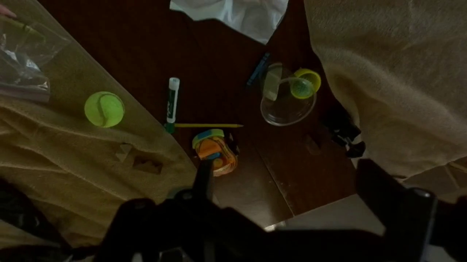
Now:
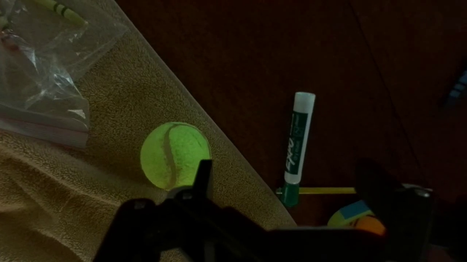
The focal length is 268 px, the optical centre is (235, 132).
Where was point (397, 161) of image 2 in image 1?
[225, 111]
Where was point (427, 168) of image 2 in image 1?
[240, 115]
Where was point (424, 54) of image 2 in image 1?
[233, 63]
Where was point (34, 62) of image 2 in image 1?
[15, 59]
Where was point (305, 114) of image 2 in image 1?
[174, 90]
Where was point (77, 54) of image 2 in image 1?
[41, 55]
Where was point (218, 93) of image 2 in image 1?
[127, 75]
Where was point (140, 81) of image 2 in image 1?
[79, 68]
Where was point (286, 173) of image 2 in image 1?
[167, 117]
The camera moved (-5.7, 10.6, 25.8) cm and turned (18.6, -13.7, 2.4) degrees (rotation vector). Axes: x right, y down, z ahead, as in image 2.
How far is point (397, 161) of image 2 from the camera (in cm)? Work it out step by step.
In image 1: (225, 111)
Lens distortion: small
With the camera's turn undone = (225, 111) rotated by (-18.6, 13.7, -2.4) degrees = (292, 199)
Parallax in x = 292 - 397 = -105 px
Pixels from centre = 292 - 235 = 57 px
Depth = (focal length × move right - pixels from centre × move ahead) / parallax = (268 × (-5.7) - 57 × 25.8) / (-105) = (-1527.6 - 1470.6) / (-105) = -2998.2 / (-105) = 28.6 cm
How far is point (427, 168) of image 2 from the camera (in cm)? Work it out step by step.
In image 1: (240, 115)
Lens distortion: small
With the camera's turn undone = (240, 115) rotated by (-18.6, 13.7, -2.4) degrees = (309, 203)
Parallax in x = 309 - 427 = -118 px
Pixels from centre = 309 - 235 = 74 px
Depth = (focal length × move right - pixels from centre × move ahead) / parallax = (268 × (-5.7) - 74 × 25.8) / (-118) = (-1527.6 - 1909.2) / (-118) = -3436.8 / (-118) = 29.1 cm
